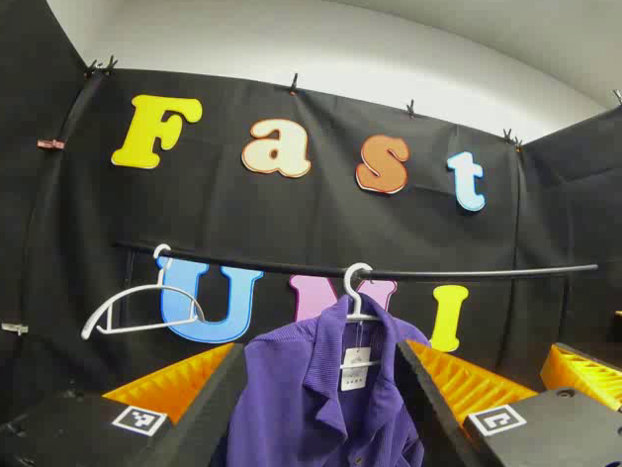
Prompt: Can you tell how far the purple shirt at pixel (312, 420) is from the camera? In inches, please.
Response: 15.4

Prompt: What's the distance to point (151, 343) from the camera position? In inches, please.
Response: 33.0

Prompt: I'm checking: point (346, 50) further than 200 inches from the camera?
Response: No.

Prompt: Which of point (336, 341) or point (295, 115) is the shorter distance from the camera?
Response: point (336, 341)

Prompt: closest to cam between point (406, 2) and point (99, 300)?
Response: point (99, 300)

